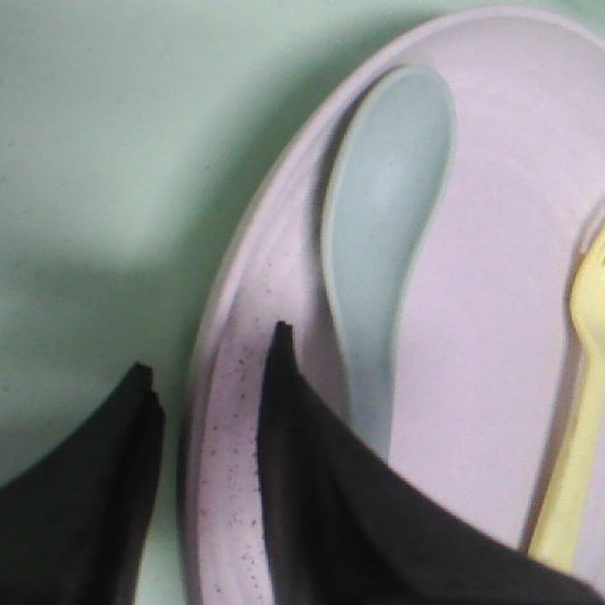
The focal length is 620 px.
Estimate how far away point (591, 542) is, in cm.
22.6
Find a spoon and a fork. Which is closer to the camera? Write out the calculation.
Spoon: at (396, 148), depth ≈ 15.0 cm
Fork: at (604, 267), depth ≈ 21.6 cm
Compare the depths: 15.0 < 21.6
Closer to the camera: spoon
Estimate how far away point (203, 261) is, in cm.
14.1
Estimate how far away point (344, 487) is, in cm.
8.2
